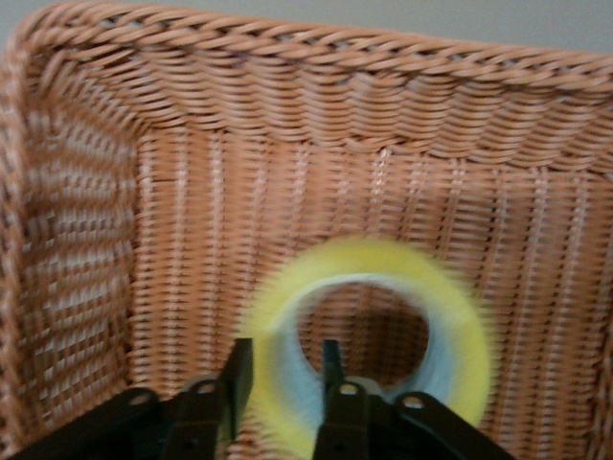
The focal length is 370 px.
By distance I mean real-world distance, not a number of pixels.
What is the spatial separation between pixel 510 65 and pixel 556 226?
0.10 metres

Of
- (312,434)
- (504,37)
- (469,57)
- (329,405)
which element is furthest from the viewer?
(504,37)

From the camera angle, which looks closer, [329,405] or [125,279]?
[329,405]

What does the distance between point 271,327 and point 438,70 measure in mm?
129

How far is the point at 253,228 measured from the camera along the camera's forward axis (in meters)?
0.21

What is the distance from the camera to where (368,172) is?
20.7cm

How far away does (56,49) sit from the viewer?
15.9cm

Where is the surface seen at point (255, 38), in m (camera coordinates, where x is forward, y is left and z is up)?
(0.151, 0.022, 0.080)

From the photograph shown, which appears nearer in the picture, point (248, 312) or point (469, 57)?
point (469, 57)

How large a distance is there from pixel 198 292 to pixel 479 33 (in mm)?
214

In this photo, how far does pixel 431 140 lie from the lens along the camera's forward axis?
0.19 metres

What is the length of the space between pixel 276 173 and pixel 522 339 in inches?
6.60

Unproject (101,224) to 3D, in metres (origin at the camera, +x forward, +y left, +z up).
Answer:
(0.199, 0.113, 0.005)

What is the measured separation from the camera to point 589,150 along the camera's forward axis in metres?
0.18

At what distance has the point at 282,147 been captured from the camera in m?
0.21

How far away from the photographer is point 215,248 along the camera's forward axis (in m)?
0.21

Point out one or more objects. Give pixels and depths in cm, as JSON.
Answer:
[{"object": "basket floor", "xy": [192, 240], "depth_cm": 21.5}, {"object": "tape", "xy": [383, 262], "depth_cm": 16.9}]

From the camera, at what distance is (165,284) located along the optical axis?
0.22 metres
